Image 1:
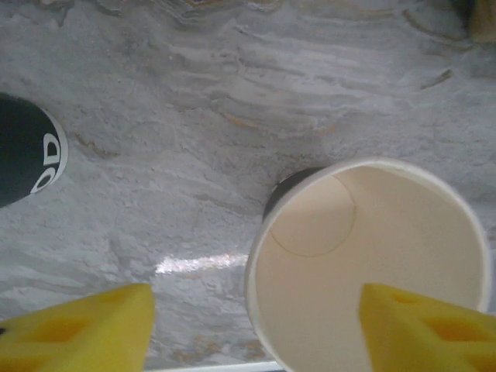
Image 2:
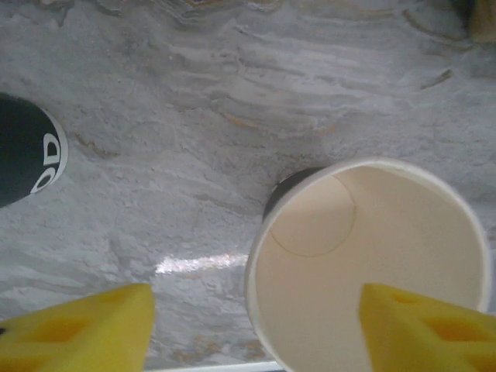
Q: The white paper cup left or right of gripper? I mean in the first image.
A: right
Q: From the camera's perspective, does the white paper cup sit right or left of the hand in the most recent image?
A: right
